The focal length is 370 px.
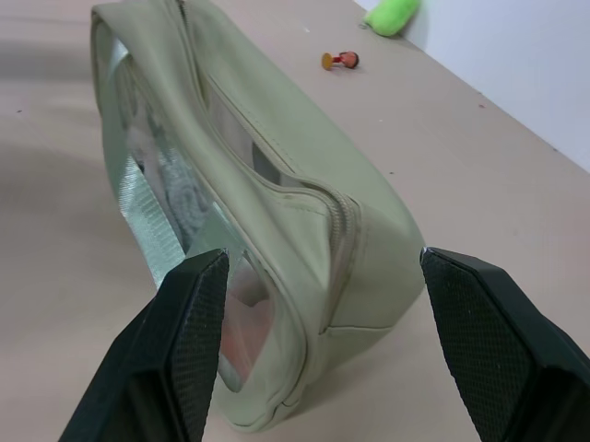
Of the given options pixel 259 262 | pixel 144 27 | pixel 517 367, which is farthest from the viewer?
pixel 144 27

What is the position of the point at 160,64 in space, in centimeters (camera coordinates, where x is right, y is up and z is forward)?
(-5.9, 7.1, 16.5)

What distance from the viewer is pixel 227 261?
4.04 inches

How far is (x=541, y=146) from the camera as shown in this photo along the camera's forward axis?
530mm

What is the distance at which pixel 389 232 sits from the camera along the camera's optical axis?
0.447 ft

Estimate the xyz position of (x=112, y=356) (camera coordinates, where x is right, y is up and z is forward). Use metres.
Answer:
(-0.030, -0.023, 0.062)

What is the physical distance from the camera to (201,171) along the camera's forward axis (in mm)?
141

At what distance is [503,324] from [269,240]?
0.08 meters

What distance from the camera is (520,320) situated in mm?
65

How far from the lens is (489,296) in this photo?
7.2 cm

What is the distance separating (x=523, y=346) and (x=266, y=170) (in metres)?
0.11

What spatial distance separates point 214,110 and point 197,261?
0.09 metres

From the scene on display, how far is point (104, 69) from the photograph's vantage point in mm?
202

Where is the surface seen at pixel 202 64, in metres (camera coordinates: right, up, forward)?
(-0.042, 0.075, 0.173)

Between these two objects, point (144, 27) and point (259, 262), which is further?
point (144, 27)

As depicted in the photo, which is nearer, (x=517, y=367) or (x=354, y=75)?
(x=517, y=367)

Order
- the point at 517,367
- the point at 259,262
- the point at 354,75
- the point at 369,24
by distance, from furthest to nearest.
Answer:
the point at 369,24, the point at 354,75, the point at 259,262, the point at 517,367

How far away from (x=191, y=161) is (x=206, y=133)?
0.049ft

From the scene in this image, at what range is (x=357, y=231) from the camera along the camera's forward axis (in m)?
0.13

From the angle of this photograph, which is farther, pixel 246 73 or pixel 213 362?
pixel 246 73

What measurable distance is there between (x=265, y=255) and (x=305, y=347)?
0.04m

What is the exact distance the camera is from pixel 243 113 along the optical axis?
0.16 meters

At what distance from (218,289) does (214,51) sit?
134 mm
